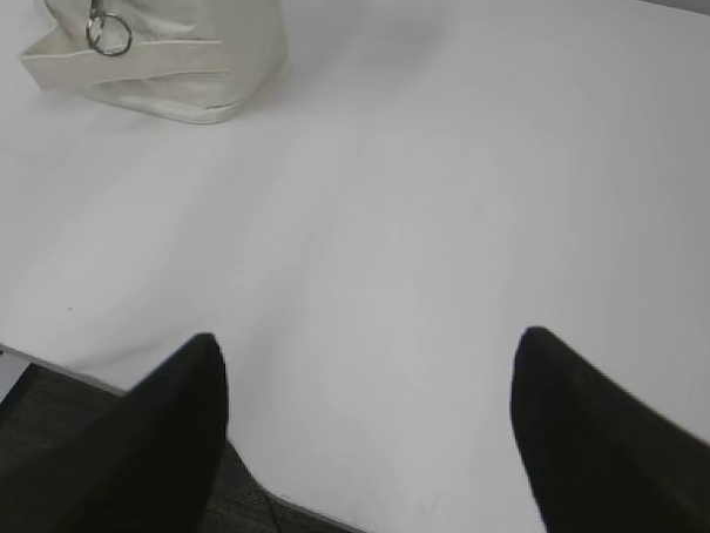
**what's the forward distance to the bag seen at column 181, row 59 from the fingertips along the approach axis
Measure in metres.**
Something like 0.36 m.

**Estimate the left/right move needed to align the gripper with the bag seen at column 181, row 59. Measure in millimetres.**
From here, 135 mm to the left.

